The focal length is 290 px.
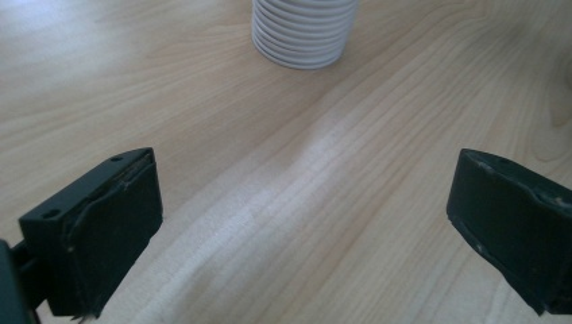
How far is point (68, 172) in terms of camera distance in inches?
5.93

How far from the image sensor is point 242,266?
0.448 ft

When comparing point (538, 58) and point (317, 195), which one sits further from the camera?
point (538, 58)

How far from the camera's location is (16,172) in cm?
14.7

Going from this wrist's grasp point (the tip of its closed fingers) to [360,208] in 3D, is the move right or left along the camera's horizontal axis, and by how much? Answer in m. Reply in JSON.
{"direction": "right", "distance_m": 0.031}

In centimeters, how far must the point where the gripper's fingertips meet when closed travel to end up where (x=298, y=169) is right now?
5.7

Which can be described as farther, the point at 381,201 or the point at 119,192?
the point at 381,201

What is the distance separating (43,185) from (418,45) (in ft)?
0.914

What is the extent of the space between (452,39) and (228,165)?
232 mm

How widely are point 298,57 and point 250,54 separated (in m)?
0.037

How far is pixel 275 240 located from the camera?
14.5cm

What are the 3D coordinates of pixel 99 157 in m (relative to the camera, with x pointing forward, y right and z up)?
(0.157, -0.101, 0.003)

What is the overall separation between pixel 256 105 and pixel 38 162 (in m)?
0.122

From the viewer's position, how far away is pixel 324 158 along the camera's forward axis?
174 millimetres

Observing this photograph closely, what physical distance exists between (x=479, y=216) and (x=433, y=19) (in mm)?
261

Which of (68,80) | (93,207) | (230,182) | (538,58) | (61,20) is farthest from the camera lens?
(538,58)

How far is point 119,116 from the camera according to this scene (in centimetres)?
17.2

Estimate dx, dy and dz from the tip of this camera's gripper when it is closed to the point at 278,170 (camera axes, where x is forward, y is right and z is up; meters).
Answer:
(0.054, -0.014, -0.003)

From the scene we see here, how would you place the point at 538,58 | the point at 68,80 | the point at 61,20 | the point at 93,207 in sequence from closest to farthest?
the point at 93,207
the point at 68,80
the point at 61,20
the point at 538,58

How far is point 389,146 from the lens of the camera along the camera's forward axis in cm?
18.5

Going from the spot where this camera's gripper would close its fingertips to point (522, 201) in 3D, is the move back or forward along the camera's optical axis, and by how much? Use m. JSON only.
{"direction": "back", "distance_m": 0.047}

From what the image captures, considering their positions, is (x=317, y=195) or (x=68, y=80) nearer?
(x=317, y=195)

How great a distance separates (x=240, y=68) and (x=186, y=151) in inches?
3.02

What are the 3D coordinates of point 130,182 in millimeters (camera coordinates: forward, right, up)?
(74, -40, -5)

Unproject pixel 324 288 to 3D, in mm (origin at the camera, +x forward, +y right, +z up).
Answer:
(135, 18, -58)

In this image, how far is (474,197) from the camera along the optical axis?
78mm

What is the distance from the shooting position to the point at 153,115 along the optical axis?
0.576 ft
